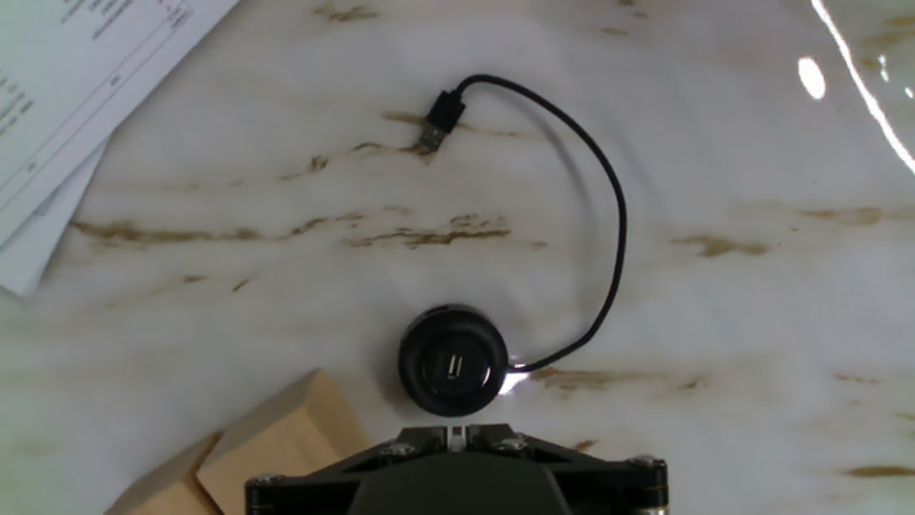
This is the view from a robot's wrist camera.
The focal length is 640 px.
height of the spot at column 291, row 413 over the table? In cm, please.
about 5.6 centimetres
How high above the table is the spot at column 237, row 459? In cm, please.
about 5.6 centimetres
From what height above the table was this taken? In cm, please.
about 35.2 centimetres
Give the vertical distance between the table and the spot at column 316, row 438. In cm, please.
about 5.6 centimetres
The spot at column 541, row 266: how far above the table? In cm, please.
about 0.0 centimetres
